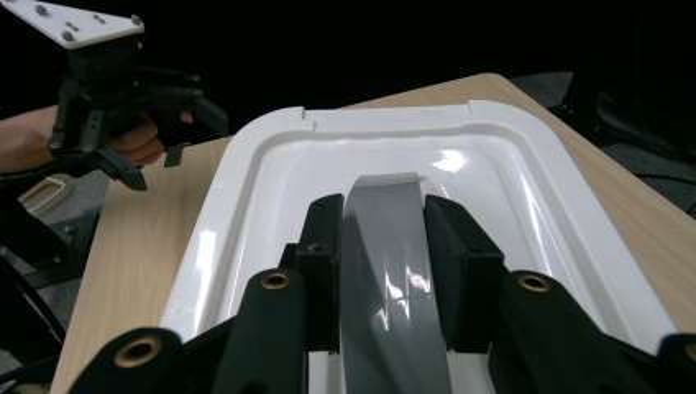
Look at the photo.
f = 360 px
How far is the surface at (194,156) beyond the surface at (659,325) as seen from the camera? approx. 0.402 meters
Need to know if the surface at (678,184) is further from the camera than the surface at (501,281). yes
Estimate depth: the surface at (608,291). approx. 0.111 meters
Which is farther out, the surface at (432,130) or the surface at (412,194)? the surface at (432,130)
How much is the distance from the surface at (194,156) to the surface at (432,130)? approx. 0.403 meters
